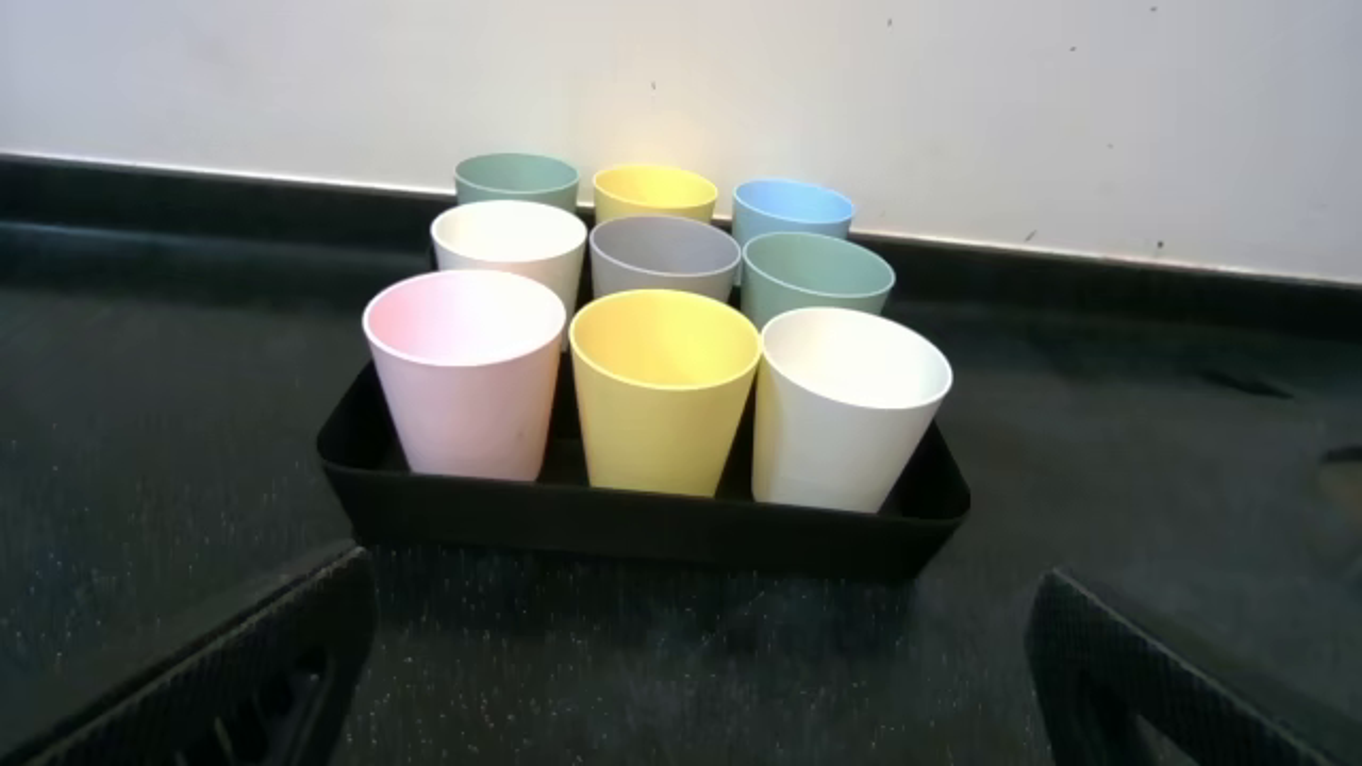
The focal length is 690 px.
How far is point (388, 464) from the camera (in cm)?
31.8
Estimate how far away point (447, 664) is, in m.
0.241
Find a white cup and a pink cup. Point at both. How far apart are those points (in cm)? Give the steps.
White cup: pixel (850, 405), depth: about 24.4 cm
Pink cup: pixel (464, 371), depth: about 24.1 cm
Gap across the image: about 13.6 cm
Depth gap = 24.4 - 24.1 = 0.3 cm
Total distance = sqrt(gap across the image^2 + depth gap^2) = sqrt(13.6^2 + 0.3^2) = 13.6 cm
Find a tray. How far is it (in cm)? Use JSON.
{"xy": [641, 522], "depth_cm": 26.9}
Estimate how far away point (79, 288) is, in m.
0.426
